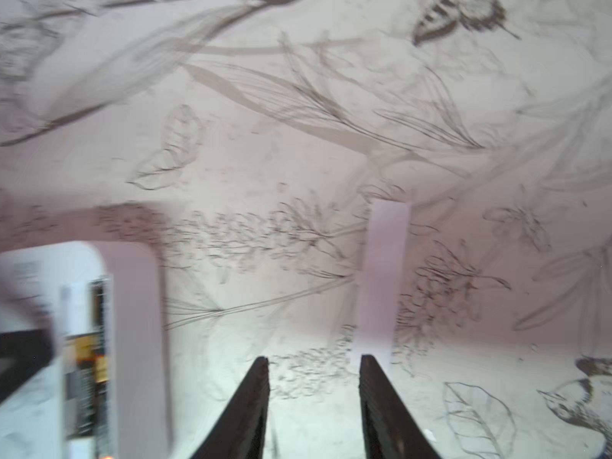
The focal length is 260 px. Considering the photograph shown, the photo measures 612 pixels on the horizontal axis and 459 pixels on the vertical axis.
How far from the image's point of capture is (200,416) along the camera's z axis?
16.8cm

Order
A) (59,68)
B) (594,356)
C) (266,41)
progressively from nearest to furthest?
(594,356) < (266,41) < (59,68)

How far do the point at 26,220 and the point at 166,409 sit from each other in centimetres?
16.7

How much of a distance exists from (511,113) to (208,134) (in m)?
0.20

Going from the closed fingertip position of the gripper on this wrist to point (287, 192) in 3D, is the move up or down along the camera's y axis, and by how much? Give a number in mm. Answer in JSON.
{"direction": "up", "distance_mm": 72}

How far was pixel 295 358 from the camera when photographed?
0.16 metres

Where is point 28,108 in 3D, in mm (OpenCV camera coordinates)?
(-218, -89, 208)

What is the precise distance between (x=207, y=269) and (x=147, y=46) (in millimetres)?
166

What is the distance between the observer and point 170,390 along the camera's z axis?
172 millimetres

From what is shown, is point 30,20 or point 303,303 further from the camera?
point 30,20

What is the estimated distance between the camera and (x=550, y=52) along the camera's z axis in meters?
0.16

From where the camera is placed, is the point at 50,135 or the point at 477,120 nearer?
the point at 477,120

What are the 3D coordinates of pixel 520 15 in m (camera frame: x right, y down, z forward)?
(0.140, -0.130, 0.161)

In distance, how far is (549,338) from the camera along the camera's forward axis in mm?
144

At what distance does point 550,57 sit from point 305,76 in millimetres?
157

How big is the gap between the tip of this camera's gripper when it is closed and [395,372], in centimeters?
8.2

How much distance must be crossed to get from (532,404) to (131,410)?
0.22 metres

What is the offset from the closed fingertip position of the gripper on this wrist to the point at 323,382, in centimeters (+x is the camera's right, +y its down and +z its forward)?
(0.7, 3.8, 6.3)

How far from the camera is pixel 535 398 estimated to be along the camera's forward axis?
0.467 ft

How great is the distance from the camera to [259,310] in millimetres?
169

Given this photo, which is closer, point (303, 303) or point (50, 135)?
point (303, 303)

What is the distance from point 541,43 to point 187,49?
241 mm

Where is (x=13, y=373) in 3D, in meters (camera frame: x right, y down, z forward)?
(-0.132, 0.061, 0.122)

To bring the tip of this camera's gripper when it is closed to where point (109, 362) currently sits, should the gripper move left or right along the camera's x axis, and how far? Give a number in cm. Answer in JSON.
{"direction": "left", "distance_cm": 10.3}

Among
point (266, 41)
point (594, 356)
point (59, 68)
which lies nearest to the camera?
point (594, 356)

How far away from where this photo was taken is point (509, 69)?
6.28 inches

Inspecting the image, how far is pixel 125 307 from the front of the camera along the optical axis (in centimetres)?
14.6
